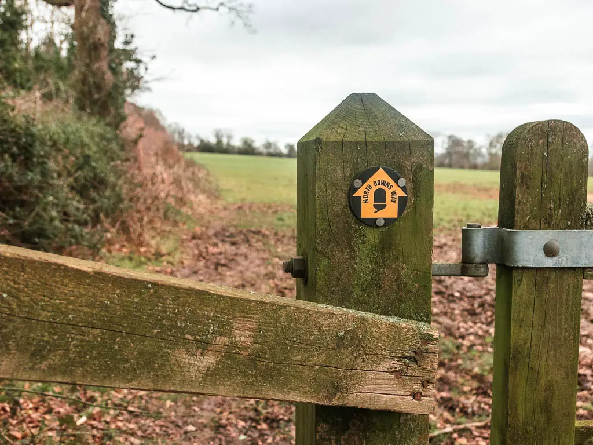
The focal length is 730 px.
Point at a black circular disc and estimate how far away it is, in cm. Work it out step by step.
Location: (377, 196)
Endpoints: (370, 225), (385, 167)
Apparent span = √((385 − 370)² + (225 − 167)²) = 60 px
True span ≈ 7.6 cm
Depth = focal length × true span ÷ apparent span = 730 × 7.6 ÷ 60 = 92.5 cm
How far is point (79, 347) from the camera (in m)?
0.76
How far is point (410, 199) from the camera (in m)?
0.93
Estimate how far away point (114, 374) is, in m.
0.78
